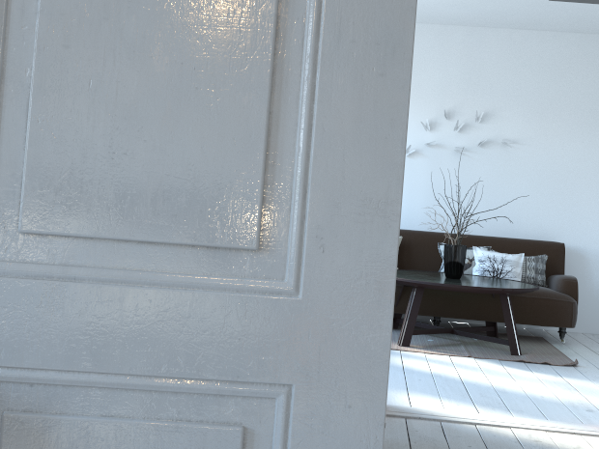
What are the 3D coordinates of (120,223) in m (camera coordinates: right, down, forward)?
(-0.23, 0.00, 1.09)

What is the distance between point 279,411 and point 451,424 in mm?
3229

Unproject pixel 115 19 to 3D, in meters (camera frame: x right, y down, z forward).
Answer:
(-0.23, -0.26, 1.08)

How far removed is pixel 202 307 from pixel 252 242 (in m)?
0.10

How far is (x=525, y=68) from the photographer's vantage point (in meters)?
8.03

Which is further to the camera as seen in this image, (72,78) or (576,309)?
(576,309)

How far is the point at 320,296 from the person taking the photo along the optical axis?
111 centimetres

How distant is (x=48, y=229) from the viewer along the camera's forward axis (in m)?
1.08

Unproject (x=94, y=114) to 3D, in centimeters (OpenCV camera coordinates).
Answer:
(-26, -14, 108)

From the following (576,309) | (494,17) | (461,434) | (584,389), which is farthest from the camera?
(494,17)

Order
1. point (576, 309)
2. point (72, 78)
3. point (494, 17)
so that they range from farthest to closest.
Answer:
point (494, 17), point (576, 309), point (72, 78)

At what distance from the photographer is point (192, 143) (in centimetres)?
109

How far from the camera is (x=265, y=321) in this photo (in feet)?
3.63

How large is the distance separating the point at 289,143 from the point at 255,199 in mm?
85

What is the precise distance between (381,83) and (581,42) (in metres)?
7.49

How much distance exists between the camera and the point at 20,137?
108 cm

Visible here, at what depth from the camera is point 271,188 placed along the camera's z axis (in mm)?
1108

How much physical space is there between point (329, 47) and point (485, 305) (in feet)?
20.6

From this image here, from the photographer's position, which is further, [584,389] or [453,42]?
[453,42]

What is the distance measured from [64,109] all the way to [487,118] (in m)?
7.34

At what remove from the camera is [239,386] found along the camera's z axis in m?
1.11

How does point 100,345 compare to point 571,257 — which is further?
point 571,257

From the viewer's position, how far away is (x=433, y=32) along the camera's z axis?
319 inches
